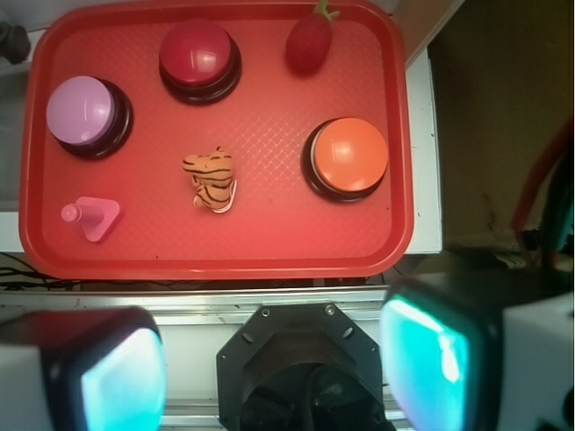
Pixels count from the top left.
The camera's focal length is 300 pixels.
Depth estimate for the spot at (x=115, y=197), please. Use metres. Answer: Close to 0.295 m.
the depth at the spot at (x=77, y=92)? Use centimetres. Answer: 26.8 cm, roughly.
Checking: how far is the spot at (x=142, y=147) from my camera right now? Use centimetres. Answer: 29.8 cm from the camera.
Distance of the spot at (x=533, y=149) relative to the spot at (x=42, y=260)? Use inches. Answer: It comes to 18.4 in.
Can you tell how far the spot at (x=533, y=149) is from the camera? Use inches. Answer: That's 9.3 in.
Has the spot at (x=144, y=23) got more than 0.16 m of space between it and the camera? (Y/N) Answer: Y.
